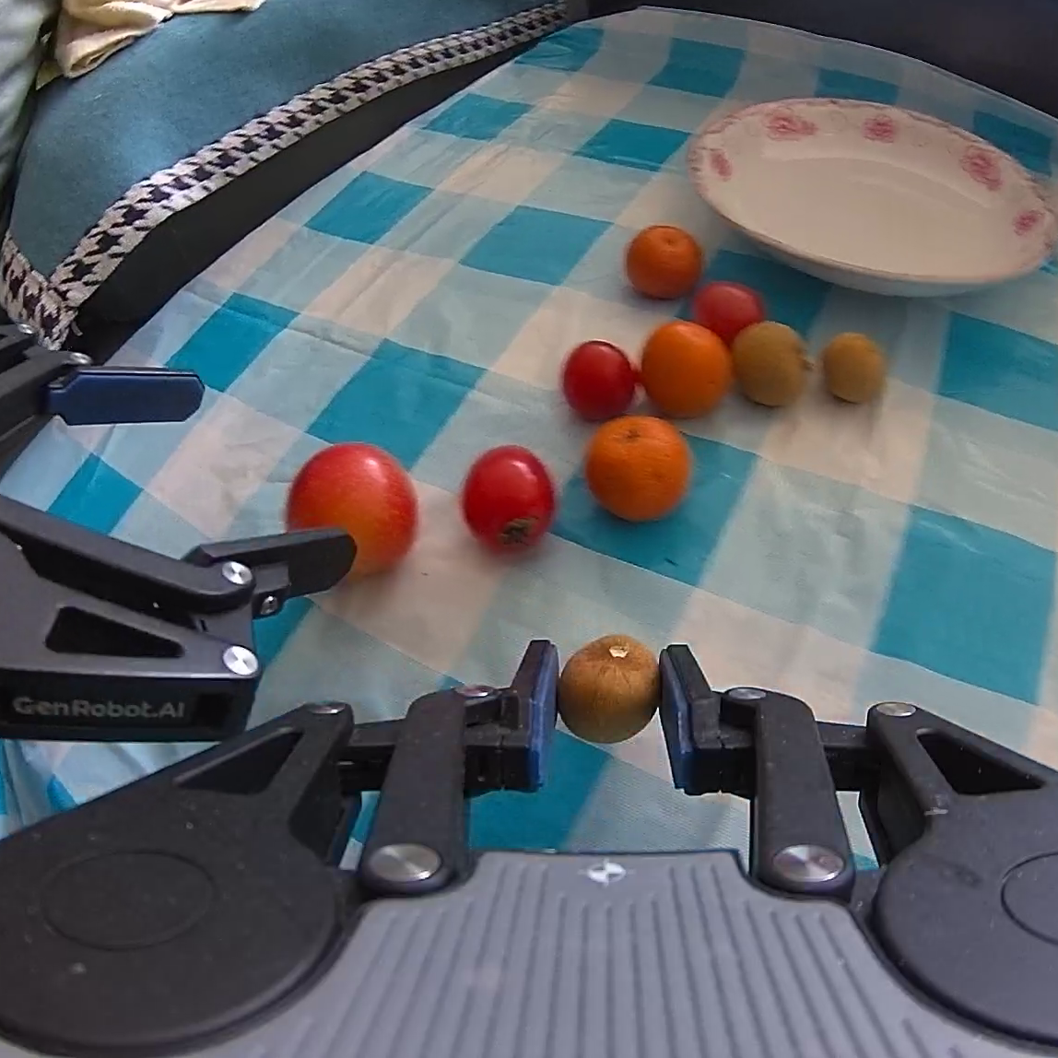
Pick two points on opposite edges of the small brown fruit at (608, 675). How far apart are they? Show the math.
Physical size ≈ 2.2 cm
Edge pixels: (608, 635), (608, 744)
Size in the image = 744 − 635 = 109 px
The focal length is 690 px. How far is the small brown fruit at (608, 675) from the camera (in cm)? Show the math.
Distance = focal length × physical size / size in the image = 690 × 2.2 / 109 = 13.9 cm
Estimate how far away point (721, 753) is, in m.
0.097
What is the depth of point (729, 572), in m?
0.211
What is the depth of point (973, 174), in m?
0.308
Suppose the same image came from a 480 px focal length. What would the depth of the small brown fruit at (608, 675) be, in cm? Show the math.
Distance = focal length × physical size / size in the image = 480 × 2.2 / 109 = 9.7 cm
